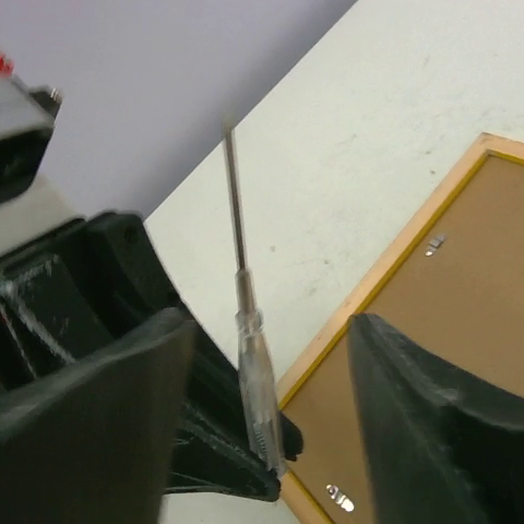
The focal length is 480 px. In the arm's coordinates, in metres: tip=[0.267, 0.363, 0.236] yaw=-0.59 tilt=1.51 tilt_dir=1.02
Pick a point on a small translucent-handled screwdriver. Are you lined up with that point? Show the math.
Small translucent-handled screwdriver: pixel (257, 377)
Where the gripper would land if lowered vertically: (458, 463)
Gap right in the picture ≈ -0.025 m
Gap up in the picture ≈ -0.002 m
Picture right, in the arm's axes = (cos(yaw), sin(yaw)) = (cos(-0.59), sin(-0.59)) = (0.831, -0.556)
Picture up, in the arm's axes = (-sin(yaw), cos(yaw)) = (0.556, 0.831)
Move = gap right · picture right + gap up · picture up = -0.025 · (0.831, -0.556) + (-0.002) · (0.556, 0.831) = (-0.022, 0.012) m
Goal = tip + move = (0.267, 0.363) + (-0.022, 0.012) = (0.245, 0.375) m
Length of the move = √((-0.022)² + 0.012²) = 0.025 m
Lined up (within 0.02 m)? 0.025 ≥ 0.02, so no
